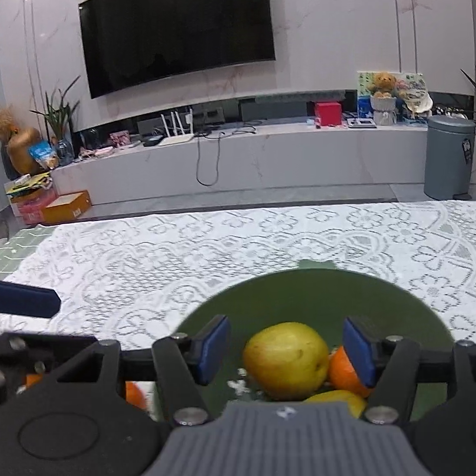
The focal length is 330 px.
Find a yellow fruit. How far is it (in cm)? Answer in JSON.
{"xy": [286, 357], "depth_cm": 22.6}
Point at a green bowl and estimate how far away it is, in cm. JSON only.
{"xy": [319, 298], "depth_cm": 27.0}
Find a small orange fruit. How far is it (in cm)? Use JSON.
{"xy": [341, 373], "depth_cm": 22.6}
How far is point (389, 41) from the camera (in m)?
1.524
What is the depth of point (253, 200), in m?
1.666
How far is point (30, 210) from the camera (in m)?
1.729
